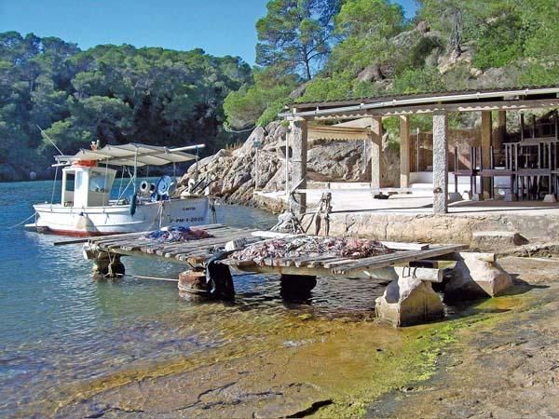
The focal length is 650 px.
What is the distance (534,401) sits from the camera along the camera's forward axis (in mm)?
5398

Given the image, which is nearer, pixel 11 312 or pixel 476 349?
pixel 476 349

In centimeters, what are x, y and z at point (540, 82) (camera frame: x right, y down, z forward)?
(849, -413, 2098)

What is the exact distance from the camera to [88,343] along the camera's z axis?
8.75 meters

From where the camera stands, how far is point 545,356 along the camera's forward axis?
652 centimetres

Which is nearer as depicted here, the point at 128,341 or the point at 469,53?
the point at 128,341

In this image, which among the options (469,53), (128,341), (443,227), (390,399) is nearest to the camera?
(390,399)

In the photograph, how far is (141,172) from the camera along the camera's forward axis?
244 feet

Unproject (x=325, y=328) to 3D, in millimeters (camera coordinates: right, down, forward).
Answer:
(631, 1626, 8844)

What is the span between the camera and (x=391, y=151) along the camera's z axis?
92.9 feet

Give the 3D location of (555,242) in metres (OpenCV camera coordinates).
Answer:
(5.30, 0.63, 12.40)

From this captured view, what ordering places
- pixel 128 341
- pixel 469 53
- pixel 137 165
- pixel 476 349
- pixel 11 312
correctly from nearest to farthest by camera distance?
pixel 476 349 → pixel 128 341 → pixel 11 312 → pixel 137 165 → pixel 469 53

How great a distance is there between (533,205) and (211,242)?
7.71 metres

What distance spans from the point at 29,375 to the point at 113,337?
1.66 metres

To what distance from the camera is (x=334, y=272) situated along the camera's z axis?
29.8 feet

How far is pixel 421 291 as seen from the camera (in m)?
8.64

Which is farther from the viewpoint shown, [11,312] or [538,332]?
[11,312]

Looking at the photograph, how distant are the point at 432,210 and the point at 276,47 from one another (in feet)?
135

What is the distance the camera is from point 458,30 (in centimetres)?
3756

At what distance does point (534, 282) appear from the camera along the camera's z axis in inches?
405

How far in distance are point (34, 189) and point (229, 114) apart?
20006mm

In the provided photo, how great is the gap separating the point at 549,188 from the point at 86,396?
13076 millimetres

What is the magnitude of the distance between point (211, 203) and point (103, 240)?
27.5 feet
